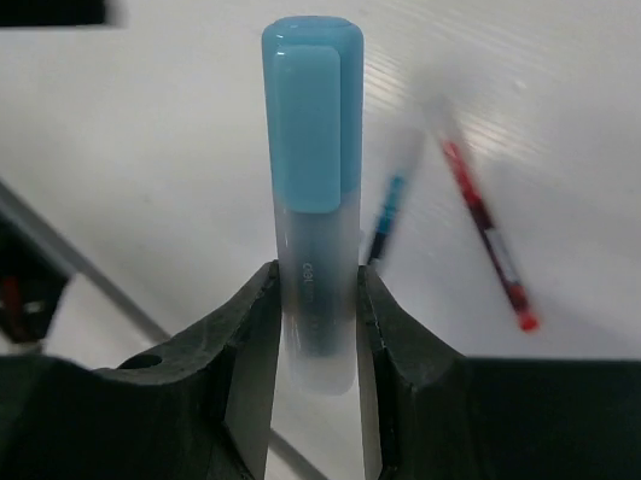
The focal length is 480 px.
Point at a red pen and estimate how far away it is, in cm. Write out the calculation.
Position in the image: (456, 161)
Edges: (447, 139), (531, 329)
Apparent span = √((531 - 447)² + (329 - 139)²) = 208 px
True span ≈ 11.6 cm
Distance = focal length · true span / apparent span = 480 · 11.6 / 208 = 26.8 cm
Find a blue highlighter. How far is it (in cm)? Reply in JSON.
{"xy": [312, 54], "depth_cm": 10.1}
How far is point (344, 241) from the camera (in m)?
0.13
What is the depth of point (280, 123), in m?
0.11
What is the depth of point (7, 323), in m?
0.46
